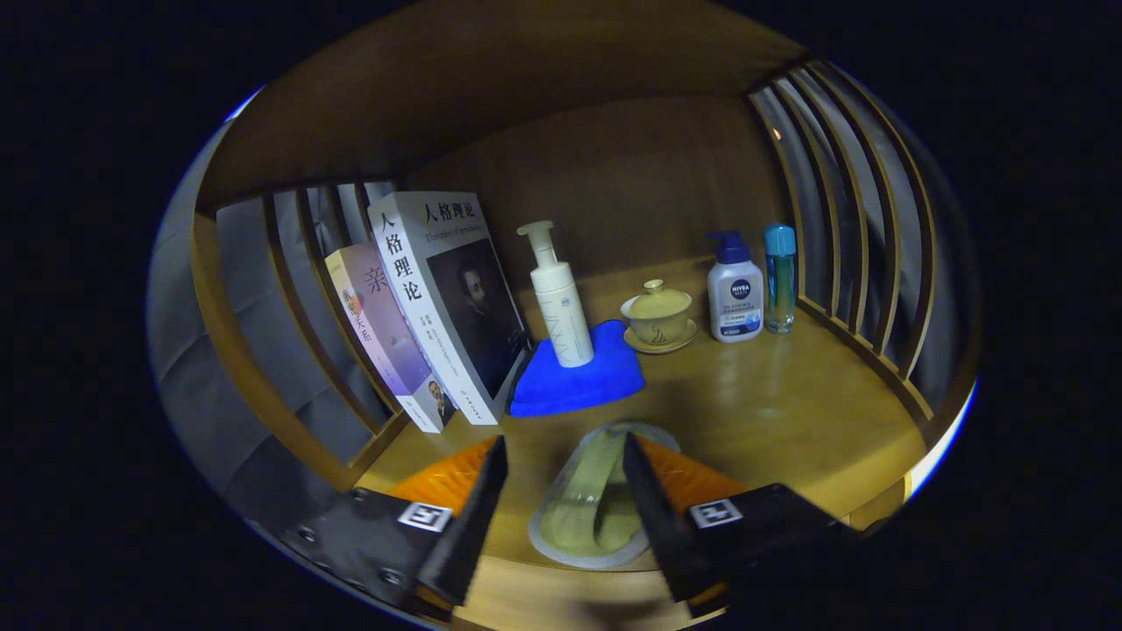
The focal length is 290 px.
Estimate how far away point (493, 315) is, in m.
0.310
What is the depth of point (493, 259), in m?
0.334
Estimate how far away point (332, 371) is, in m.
0.216
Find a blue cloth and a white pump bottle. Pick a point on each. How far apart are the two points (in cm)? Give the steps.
Blue cloth: at (555, 388), depth ~ 27.3 cm
White pump bottle: at (555, 287), depth ~ 28.0 cm
Difference across the image ~ 11.3 cm
Depth difference = 28.0 - 27.3 = 0.7 cm
Straight-line distance = sqrt(difference across the image**2 + depth difference**2) = sqrt(11.3**2 + 0.7**2) = 11.3 cm
